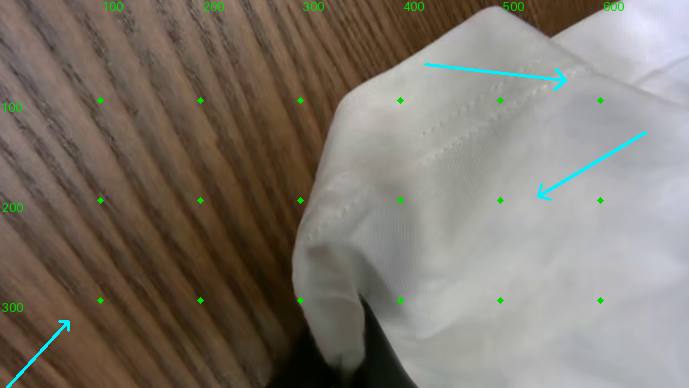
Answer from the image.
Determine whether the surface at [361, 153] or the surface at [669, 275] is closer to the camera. the surface at [361, 153]
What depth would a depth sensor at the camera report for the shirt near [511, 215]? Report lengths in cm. 10.6 cm
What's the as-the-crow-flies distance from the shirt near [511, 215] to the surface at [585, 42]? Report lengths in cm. 5.2 cm
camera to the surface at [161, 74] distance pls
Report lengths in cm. 7.6 cm
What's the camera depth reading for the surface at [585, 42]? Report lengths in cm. 9.9 cm
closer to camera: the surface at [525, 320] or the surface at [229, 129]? the surface at [229, 129]
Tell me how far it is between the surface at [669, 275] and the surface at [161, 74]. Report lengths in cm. 17.5 cm
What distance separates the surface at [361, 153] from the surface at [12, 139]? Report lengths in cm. 7.4 cm
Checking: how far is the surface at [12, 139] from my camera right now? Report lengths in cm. 7.2 cm
